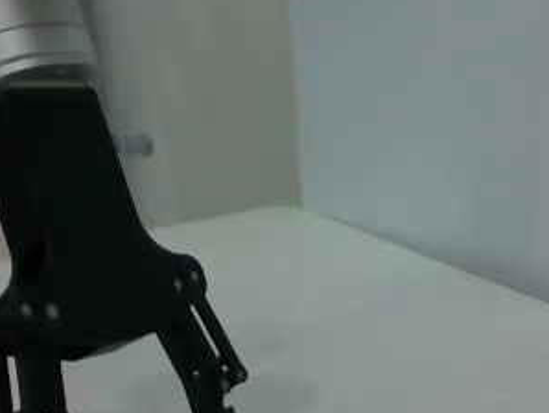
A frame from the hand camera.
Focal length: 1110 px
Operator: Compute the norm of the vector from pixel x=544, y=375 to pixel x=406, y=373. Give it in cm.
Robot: From pixel x=544, y=375 to pixel x=406, y=373 it is 7.3 cm.
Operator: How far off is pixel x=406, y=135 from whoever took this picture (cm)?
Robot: Pixel x=406, y=135 appears at a camera distance of 78.3 cm.
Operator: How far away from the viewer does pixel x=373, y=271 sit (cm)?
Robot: Pixel x=373, y=271 sits 77.1 cm from the camera.
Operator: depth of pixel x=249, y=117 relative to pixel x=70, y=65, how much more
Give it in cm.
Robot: With pixel x=70, y=65 set to zero depth, pixel x=249, y=117 sits at 89.1 cm.
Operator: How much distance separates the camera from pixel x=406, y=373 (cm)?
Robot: The picture puts pixel x=406, y=373 at a depth of 60.6 cm.
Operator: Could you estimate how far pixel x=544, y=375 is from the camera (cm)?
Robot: Pixel x=544, y=375 appears at a camera distance of 58.6 cm.
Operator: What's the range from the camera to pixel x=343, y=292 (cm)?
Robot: Pixel x=343, y=292 appears at a camera distance of 73.7 cm.
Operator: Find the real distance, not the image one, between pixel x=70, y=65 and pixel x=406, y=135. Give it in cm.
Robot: Pixel x=70, y=65 and pixel x=406, y=135 sit about 43.0 cm from each other.
